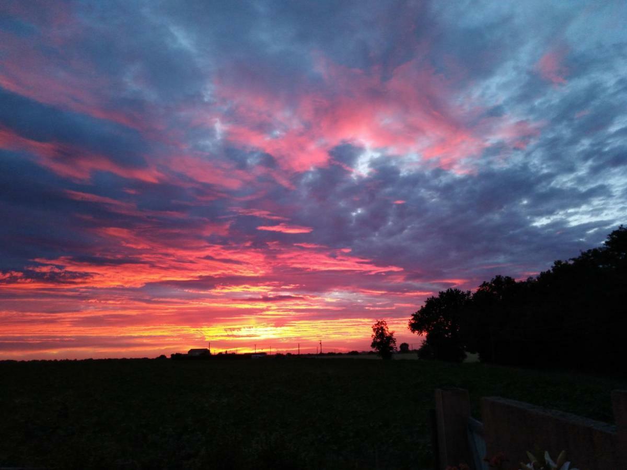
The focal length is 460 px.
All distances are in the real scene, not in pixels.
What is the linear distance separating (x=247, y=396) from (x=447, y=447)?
2400cm

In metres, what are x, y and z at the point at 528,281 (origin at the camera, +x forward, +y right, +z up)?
(74.19, 34.39, -7.40)

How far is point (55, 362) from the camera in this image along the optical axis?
62000mm

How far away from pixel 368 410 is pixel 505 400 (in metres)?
18.5

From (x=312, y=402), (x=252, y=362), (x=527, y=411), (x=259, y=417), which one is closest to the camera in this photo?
(x=527, y=411)

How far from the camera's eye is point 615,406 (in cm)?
295

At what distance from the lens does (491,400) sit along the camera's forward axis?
4699 mm

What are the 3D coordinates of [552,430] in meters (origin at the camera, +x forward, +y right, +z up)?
(3.61, 1.86, -1.52)

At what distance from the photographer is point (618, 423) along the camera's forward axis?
9.59 ft

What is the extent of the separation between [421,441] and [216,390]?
1924 cm

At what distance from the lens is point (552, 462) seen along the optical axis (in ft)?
10.3

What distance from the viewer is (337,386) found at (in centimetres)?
3250

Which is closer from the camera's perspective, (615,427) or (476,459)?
(615,427)

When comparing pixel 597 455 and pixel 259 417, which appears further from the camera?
pixel 259 417

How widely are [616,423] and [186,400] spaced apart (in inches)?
1035

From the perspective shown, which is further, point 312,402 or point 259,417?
point 312,402

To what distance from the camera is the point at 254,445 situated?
30.9ft

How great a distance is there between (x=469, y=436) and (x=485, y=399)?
96cm

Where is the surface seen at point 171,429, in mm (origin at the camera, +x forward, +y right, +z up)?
(18078, -5529, -7566)

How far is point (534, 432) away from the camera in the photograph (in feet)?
12.7

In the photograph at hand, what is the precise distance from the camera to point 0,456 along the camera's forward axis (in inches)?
549

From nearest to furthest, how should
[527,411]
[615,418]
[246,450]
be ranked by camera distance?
[615,418], [527,411], [246,450]

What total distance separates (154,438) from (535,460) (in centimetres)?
1625
